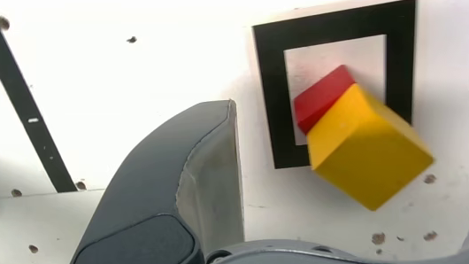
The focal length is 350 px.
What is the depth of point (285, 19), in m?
0.212
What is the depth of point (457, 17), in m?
0.201
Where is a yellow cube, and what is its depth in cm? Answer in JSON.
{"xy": [369, 145], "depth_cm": 15.9}
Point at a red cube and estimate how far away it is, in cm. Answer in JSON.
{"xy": [323, 97], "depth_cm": 20.4}
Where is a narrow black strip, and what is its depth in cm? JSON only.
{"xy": [21, 98], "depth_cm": 25.8}
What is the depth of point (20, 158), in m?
0.284
